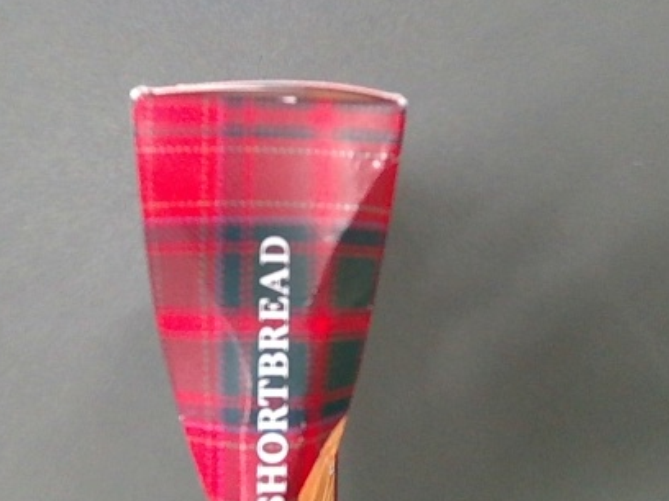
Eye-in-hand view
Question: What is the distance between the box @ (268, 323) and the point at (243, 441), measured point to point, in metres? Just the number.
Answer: 0.018

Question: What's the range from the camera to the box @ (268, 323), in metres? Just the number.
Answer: 0.092

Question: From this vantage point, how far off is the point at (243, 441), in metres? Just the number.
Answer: 0.093

